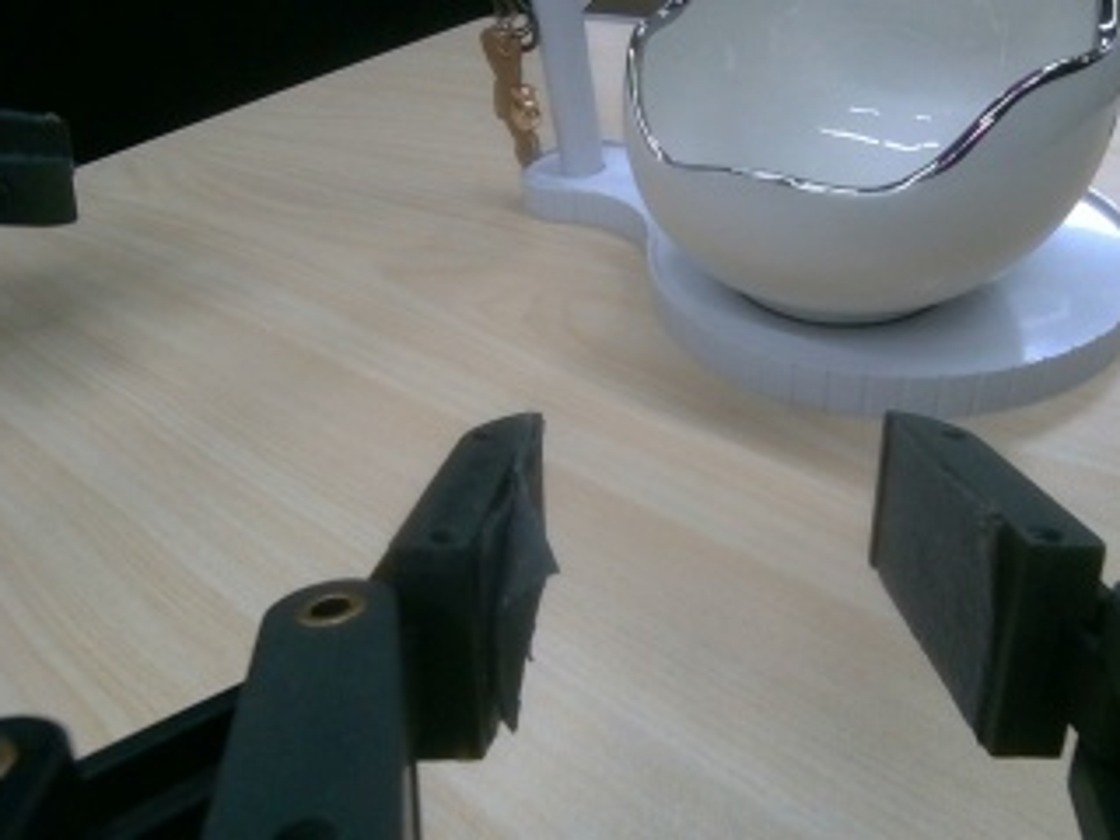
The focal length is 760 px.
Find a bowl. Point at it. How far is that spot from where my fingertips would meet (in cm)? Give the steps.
Where the fingertips would meet: at (702, 463), depth ~ 11.2 cm
Bowl: at (869, 134), depth ~ 26.0 cm
Forward = object depth - fingertip depth = 26.0 - 11.2 = 14.8 cm
Right of the fingertips ~ 6.9 cm
Down from the fingertips ~ -10.4 cm
Distance = sqrt(forward**2 + right**2 + down**2) = sqrt(14.8**2 + 6.9**2 + (-10.4)**2) = 19.4 cm
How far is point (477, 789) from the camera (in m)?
0.151
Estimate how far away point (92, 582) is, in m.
0.202
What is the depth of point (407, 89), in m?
0.508
